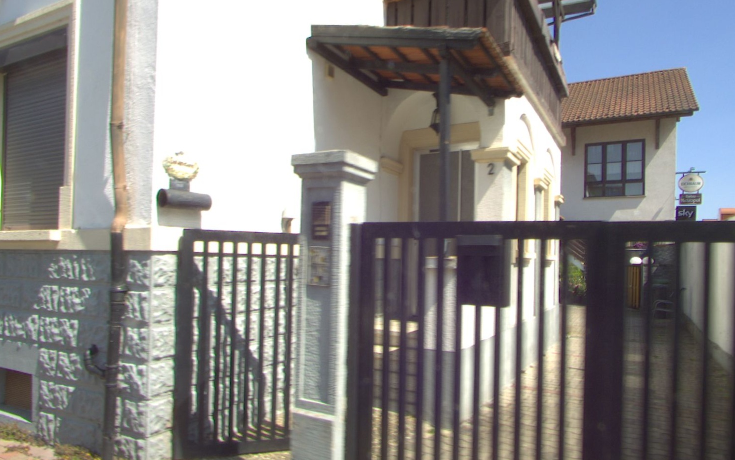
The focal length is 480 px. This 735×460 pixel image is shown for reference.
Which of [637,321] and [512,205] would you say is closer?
[512,205]

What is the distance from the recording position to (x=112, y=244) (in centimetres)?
336

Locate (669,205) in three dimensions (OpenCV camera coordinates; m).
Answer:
(11.68, -0.92, 18.67)

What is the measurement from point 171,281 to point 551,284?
244 centimetres

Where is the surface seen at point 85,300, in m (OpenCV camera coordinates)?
(-2.02, 0.49, 3.50)

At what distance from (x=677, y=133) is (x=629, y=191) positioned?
8.61 ft

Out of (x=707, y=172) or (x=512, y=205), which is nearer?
(x=512, y=205)

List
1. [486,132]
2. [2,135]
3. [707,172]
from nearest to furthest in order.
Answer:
[2,135]
[486,132]
[707,172]

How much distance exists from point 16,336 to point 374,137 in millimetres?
3977

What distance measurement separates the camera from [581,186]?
2025 cm

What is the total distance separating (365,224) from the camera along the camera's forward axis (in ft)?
8.84

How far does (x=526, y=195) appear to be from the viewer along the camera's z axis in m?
6.85

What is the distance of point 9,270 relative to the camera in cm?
403

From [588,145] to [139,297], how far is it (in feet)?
67.5

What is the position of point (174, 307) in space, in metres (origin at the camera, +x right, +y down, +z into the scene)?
(-1.31, 0.51, 3.31)

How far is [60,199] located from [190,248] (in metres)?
1.28

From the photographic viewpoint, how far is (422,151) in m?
6.55

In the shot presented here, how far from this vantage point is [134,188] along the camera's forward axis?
338 centimetres

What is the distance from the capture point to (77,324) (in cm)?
353

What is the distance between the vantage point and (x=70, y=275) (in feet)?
11.7

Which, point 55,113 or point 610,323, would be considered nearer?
point 55,113

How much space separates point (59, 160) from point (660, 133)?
20470 mm

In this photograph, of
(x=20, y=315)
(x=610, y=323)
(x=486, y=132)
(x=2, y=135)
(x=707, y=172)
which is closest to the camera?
(x=20, y=315)
